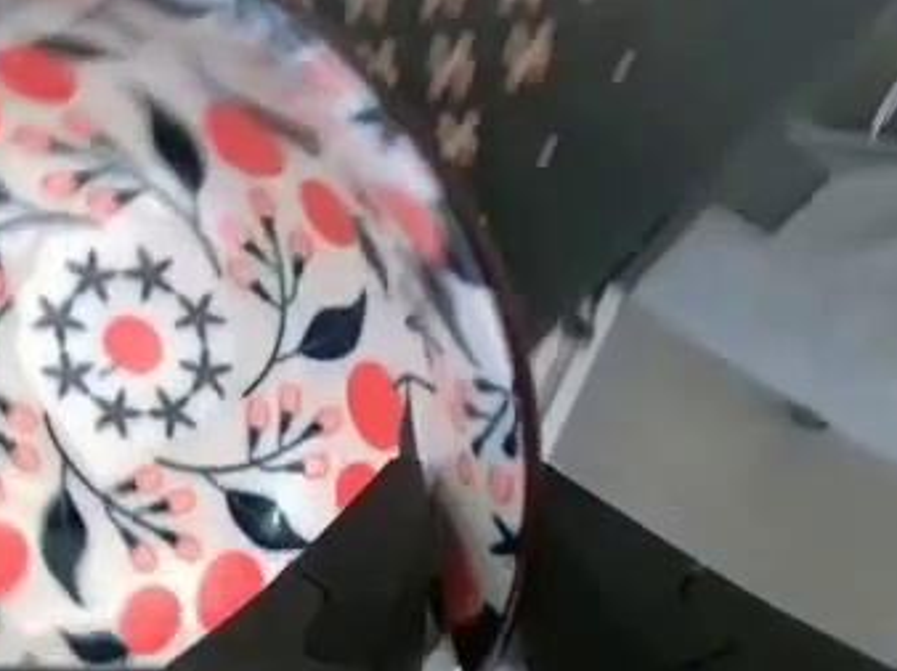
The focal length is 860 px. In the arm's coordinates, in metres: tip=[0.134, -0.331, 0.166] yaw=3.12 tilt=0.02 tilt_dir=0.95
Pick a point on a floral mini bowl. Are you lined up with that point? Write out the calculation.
Floral mini bowl: at (17, 324)
Spot straight below the gripper: (473, 505)
Error right in the image ~ -0.069 m
Error up in the image ~ 0.015 m
Image right, in the arm's axes = (cos(yaw), sin(yaw)) = (cos(3.12), sin(3.12)) = (-1.000, 0.022)
Image up, in the arm's axes = (-sin(yaw), cos(yaw)) = (-0.022, -1.000)
Move = error right * image right + error up * image up = -0.069 * (-1.000, 0.022) + 0.015 * (-0.022, -1.000) = (0.069, -0.017) m
Goal = tip + move = (0.134, -0.331) + (0.069, -0.017) = (0.203, -0.348) m
Distance to move = sqrt(0.069**2 + (-0.017)**2) = 0.071 m
Lined up (within 0.02 m)? 0.071 >= 0.02, so no
